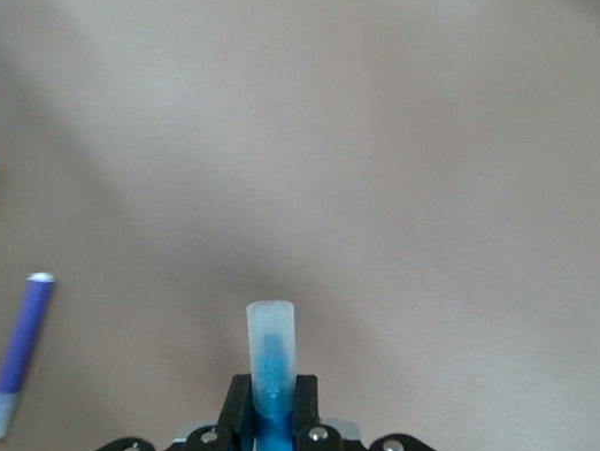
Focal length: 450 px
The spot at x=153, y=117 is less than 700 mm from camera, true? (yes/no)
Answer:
yes
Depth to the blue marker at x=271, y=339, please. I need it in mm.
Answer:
about 143 mm
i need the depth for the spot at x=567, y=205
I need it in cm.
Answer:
about 31.6 cm
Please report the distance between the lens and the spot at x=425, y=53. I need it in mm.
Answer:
about 359 mm
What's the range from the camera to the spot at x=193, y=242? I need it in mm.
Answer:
about 356 mm
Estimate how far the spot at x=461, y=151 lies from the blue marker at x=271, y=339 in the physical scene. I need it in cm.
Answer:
about 25.2 cm
